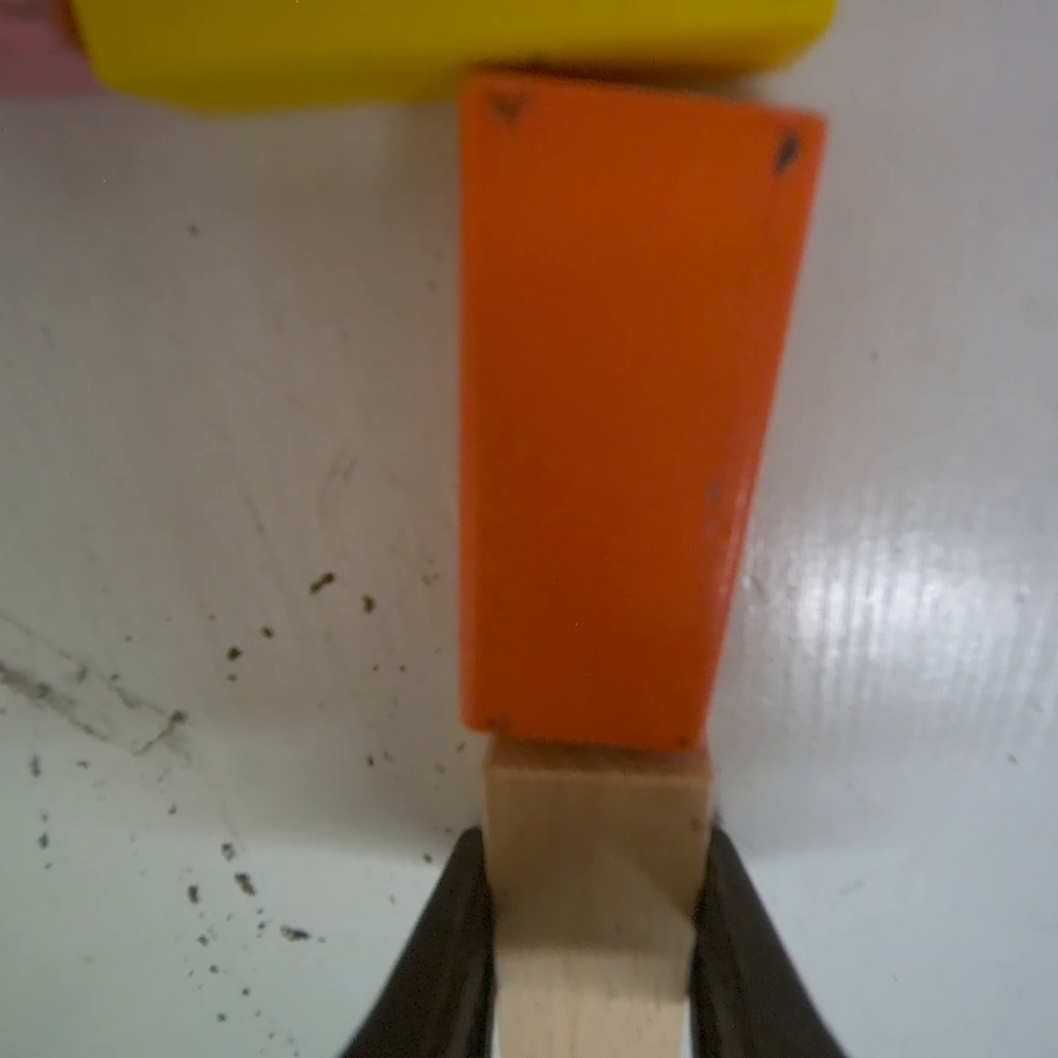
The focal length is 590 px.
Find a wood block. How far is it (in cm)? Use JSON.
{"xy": [594, 817], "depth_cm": 7.3}
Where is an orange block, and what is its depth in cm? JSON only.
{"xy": [636, 200], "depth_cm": 4.8}
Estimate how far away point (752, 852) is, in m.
0.095
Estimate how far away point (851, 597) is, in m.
0.077
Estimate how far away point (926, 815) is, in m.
0.091
